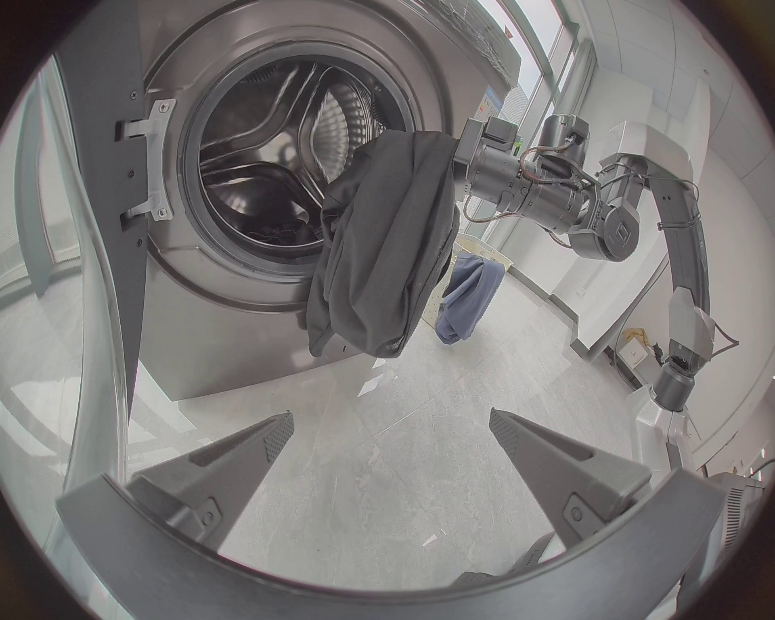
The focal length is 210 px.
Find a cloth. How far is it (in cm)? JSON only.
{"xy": [477, 276], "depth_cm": 63.4}
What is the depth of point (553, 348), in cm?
111.3
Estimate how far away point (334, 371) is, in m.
0.471
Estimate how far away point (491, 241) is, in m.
2.037
